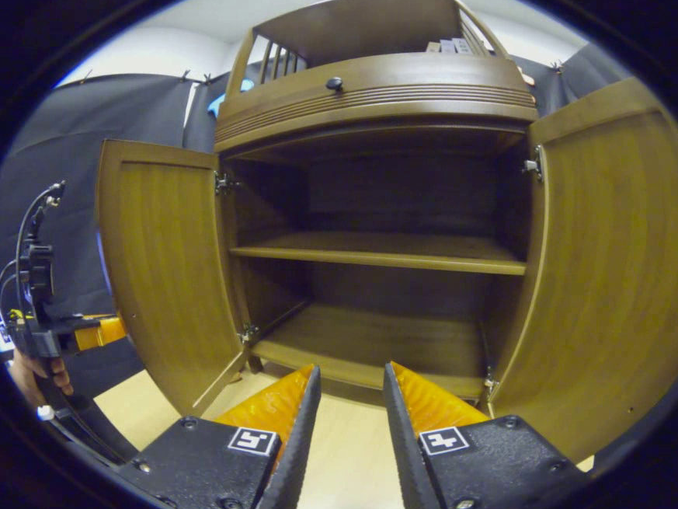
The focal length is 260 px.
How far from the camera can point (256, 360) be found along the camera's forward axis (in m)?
0.593

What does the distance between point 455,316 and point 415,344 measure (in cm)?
19.4

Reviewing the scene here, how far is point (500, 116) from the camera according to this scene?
227mm

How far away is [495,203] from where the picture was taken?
1.673 feet

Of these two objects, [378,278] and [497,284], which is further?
[378,278]

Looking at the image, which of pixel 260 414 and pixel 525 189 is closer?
pixel 260 414

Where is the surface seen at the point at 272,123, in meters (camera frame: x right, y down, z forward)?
(-0.114, -0.255, 0.363)

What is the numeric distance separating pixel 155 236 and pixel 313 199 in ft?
1.582

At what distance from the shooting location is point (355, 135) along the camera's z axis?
14.03 inches

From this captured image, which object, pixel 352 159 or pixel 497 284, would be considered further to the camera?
pixel 352 159

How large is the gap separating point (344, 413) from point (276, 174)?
0.675 m

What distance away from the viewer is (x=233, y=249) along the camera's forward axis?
1.581 ft

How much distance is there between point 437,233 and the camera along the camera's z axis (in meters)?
0.608

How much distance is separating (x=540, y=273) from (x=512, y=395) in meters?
0.209

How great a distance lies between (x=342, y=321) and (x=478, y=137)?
629mm

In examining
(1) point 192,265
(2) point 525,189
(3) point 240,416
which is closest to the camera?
(3) point 240,416

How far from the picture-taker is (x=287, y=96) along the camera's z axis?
34.5 centimetres

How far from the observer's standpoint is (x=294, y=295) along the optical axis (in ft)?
2.436

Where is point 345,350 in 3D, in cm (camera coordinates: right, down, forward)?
(1.6, 26.4, 56.6)

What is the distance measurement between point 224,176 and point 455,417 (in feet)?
1.750

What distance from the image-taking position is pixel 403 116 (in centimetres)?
28.7

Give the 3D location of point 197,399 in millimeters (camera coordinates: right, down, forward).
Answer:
(-294, 324, 363)

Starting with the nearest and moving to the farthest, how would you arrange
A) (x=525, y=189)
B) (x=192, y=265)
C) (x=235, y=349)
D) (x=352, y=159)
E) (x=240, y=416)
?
(x=240, y=416) → (x=525, y=189) → (x=192, y=265) → (x=235, y=349) → (x=352, y=159)
